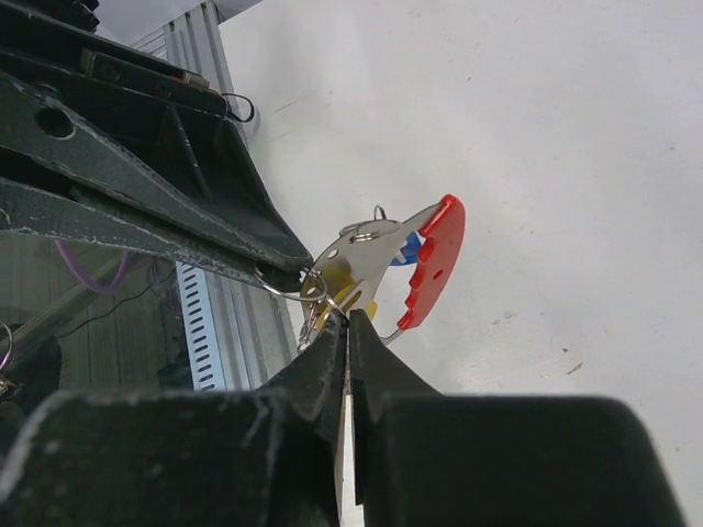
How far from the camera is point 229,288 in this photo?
487mm

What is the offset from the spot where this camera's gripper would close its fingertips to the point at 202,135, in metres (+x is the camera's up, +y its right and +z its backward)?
(0.069, -0.058, -0.018)

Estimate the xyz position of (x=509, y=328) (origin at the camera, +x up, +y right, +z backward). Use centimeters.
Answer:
(-5.6, 13.9, -38.0)

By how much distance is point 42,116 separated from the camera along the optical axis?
0.384 feet

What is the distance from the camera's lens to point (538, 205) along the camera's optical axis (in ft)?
1.334

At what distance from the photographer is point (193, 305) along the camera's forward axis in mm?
494

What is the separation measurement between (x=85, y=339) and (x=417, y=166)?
3.984ft

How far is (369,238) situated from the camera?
5.89 inches

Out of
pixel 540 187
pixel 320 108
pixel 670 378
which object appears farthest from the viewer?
pixel 320 108

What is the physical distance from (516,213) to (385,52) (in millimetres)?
267

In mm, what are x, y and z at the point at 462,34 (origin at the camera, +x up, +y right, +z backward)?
(271, 128, -495)

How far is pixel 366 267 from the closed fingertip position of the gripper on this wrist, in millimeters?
19

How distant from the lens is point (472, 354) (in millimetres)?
383

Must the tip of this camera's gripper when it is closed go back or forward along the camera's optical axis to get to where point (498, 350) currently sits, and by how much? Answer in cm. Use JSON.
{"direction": "forward", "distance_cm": 22.8}

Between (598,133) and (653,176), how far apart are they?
0.212 ft

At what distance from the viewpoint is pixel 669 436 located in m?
0.322

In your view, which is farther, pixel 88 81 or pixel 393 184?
pixel 393 184

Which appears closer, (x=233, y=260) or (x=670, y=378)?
(x=233, y=260)

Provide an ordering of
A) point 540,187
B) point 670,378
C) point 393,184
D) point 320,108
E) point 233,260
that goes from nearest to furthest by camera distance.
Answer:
point 233,260 < point 670,378 < point 540,187 < point 393,184 < point 320,108

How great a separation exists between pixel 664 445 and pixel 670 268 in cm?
14.2

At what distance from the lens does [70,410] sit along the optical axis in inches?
1.32

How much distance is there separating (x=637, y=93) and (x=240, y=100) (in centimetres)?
46.0

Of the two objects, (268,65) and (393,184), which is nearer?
(393,184)

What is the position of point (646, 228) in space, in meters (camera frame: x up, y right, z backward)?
(0.033, 0.258, -0.372)

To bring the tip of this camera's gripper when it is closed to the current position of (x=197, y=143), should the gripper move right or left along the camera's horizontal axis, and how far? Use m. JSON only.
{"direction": "left", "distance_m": 0.060}

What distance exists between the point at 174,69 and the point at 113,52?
0.070 ft

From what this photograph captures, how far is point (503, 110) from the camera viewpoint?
44.9 centimetres
